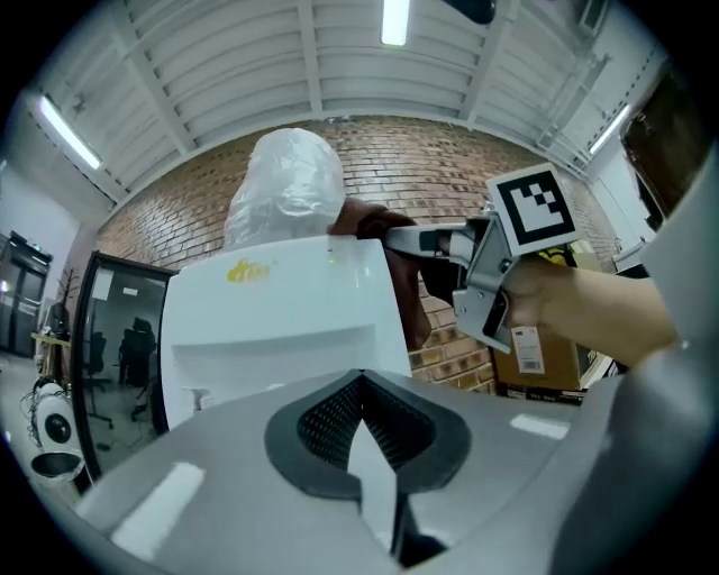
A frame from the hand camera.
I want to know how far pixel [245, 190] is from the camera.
0.261 m

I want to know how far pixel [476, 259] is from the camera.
0.121 m

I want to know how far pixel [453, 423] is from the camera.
0.047 m

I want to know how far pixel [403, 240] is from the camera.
0.179 m

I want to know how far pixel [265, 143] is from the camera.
0.326 m

